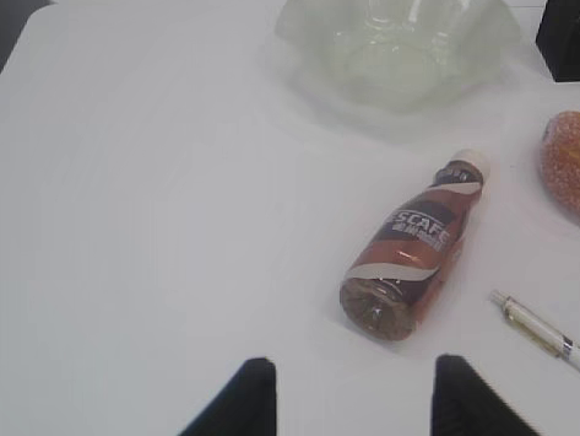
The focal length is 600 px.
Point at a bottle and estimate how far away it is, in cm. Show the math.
Location: (417, 245)
Opposite edges: (382, 224), (450, 266)
Size in the image = sqrt((450 - 382)^2 + (266 - 224)^2) = 80 px
Real size: about 5.3 cm
Depth = focal length * real size / size in the image = 600 * 5.3 / 80 = 39.8 cm
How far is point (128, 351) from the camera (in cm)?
40.2
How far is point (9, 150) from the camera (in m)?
0.515
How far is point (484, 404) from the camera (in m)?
0.097
